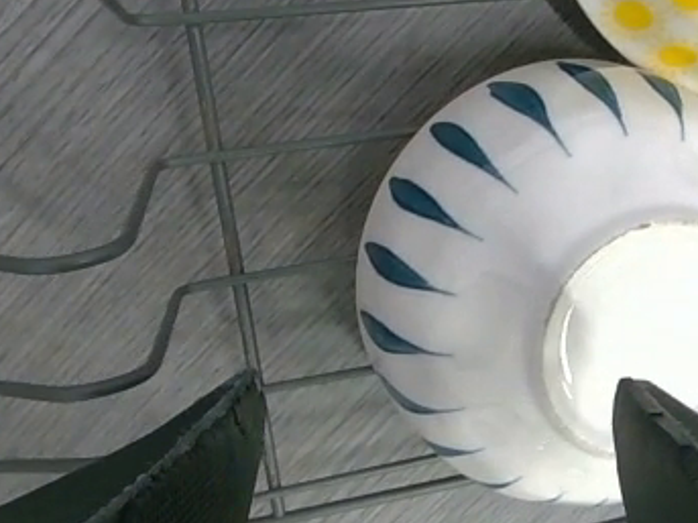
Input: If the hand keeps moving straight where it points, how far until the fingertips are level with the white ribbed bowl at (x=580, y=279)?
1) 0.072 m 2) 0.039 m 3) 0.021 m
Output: 3) 0.021 m
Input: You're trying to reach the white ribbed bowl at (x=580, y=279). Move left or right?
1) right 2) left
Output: 1) right
